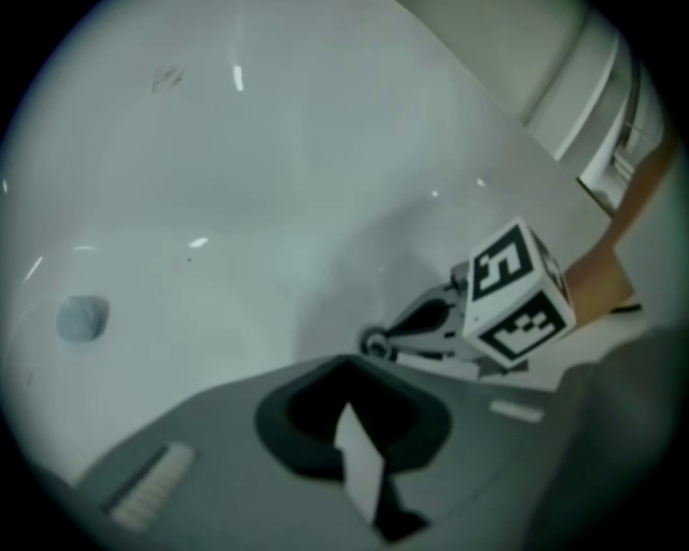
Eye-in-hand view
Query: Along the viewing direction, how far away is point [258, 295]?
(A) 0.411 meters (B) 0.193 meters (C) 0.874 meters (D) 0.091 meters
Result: B
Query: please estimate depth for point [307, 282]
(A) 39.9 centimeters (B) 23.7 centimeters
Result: B
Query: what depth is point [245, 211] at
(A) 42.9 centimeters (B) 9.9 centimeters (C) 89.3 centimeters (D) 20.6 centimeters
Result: D
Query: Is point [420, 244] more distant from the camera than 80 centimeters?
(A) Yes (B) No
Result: B
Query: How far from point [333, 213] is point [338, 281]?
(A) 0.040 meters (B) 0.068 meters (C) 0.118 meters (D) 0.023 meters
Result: C
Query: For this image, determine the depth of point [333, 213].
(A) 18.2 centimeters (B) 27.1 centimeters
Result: B
